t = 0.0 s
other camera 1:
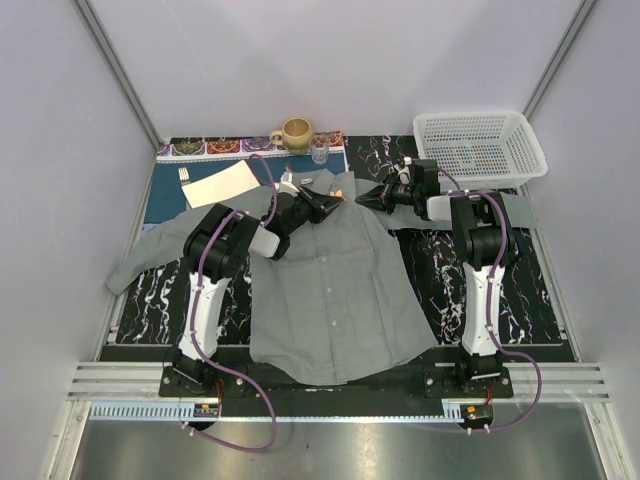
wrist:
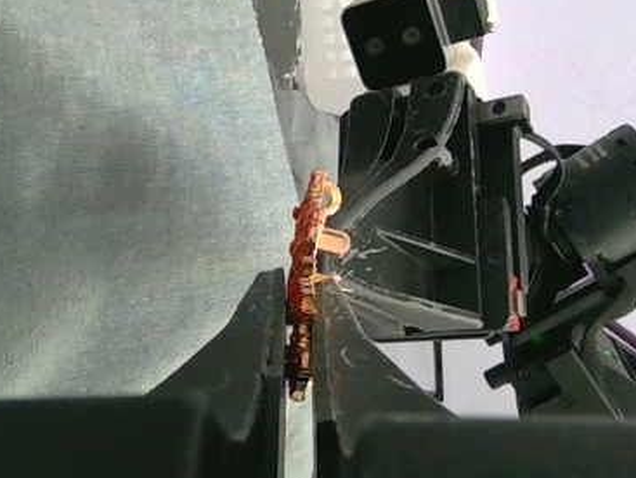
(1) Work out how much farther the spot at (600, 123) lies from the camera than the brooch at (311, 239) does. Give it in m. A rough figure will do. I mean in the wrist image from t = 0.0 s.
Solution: Depth difference is 0.55 meters.
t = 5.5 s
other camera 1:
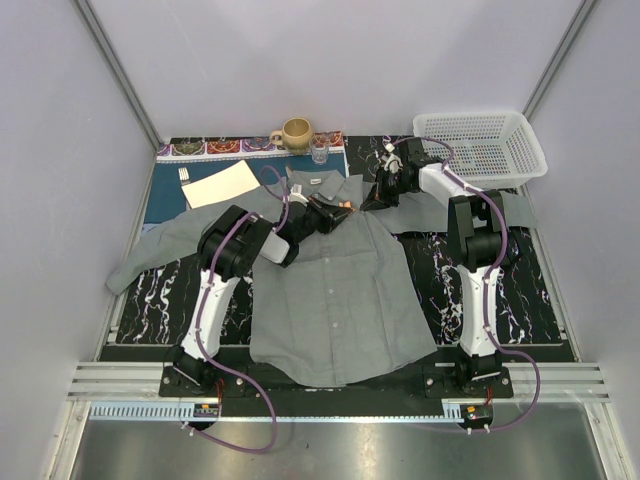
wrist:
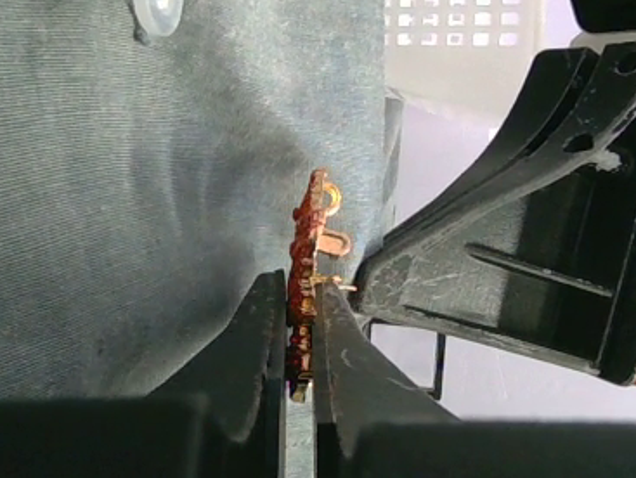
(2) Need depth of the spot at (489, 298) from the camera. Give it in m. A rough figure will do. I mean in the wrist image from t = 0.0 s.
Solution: 0.24 meters or so.
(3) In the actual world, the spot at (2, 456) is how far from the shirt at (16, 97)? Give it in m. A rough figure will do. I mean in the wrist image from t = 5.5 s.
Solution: Close to 0.07 meters.
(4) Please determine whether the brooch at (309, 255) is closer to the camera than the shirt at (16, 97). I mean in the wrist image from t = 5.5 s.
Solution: No.
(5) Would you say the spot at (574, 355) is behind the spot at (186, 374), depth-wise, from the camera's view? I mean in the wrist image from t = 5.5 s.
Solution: Yes.
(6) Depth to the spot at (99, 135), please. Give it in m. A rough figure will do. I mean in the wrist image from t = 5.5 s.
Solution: Roughly 0.11 meters.
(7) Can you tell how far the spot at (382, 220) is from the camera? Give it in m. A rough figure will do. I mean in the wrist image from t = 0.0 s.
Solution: 0.21 meters, roughly.
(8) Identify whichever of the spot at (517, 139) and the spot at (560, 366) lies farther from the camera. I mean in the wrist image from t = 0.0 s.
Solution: The more distant is the spot at (560, 366).
